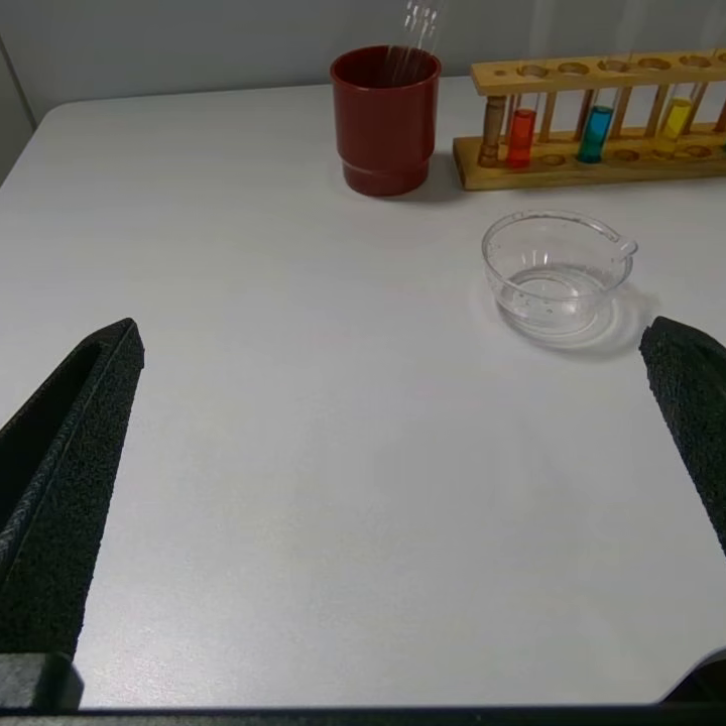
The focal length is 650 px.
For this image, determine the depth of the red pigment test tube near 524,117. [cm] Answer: 49.2 centimetres
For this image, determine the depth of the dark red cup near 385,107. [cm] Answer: 45.6 centimetres
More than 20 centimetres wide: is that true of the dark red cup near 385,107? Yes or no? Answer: no
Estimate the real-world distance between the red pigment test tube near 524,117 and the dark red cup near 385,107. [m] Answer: 0.114 metres
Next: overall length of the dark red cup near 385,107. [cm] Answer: 11.3 centimetres
